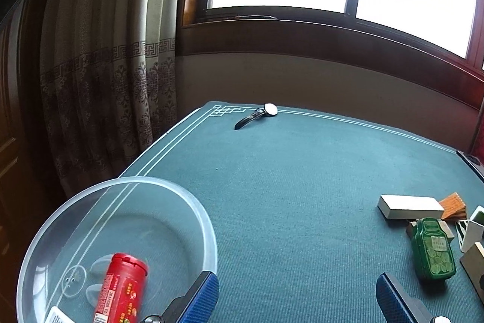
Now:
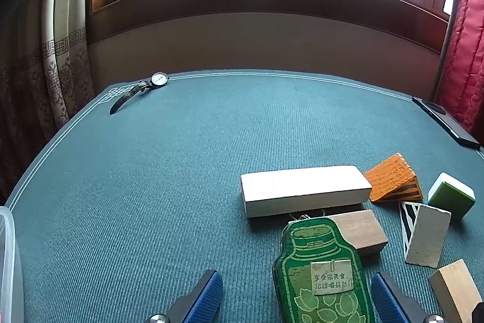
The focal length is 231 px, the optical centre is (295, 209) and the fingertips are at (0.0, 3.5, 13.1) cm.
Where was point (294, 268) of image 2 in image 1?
[426, 237]
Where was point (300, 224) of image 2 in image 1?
[425, 219]
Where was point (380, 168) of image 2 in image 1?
[445, 201]
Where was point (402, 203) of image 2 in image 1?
[457, 221]
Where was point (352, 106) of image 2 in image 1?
[419, 157]
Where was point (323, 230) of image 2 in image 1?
[434, 223]
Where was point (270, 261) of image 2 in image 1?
[401, 241]
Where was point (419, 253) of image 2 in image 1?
[467, 246]
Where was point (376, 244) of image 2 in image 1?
[449, 237]
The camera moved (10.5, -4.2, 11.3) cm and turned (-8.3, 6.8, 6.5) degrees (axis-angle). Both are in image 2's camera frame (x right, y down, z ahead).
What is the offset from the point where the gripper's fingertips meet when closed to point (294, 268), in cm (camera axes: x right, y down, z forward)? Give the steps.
Same point in image 1: (426, 237)
Lens distortion: too large to triangulate
Estimated depth ≈ 10.1 cm
Right of the camera = (x - centre x) * depth / focal length = (294 - 295) * 10.1 / 231 = 0.0 cm
Down from the camera = (y - centre y) * depth / focal length = (268 - 209) * 10.1 / 231 = 2.6 cm
From the fingertips = (right, down, depth) - fingertips = (0.0, 2.6, 10.1) - (0.0, 3.5, 13.1) = (0.0, -0.9, -3.0) cm
Would closing now pinch that exact spot? maybe
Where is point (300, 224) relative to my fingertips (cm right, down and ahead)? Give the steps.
Same point in image 1: (425, 219)
Lens distortion: too large to triangulate
Estimated depth ≈ 11.1 cm
Right of the camera = (x - centre x) * depth / focal length = (300 - 295) * 11.1 / 231 = 0.2 cm
Down from the camera = (y - centre y) * depth / focal length = (224 - 209) * 11.1 / 231 = 0.7 cm
From the fingertips = (right, down, depth) - fingertips = (0.2, 0.7, 11.1) - (0.0, 3.5, 13.1) = (0.2, -2.8, -2.0) cm
Would closing now pinch that exact spot? no
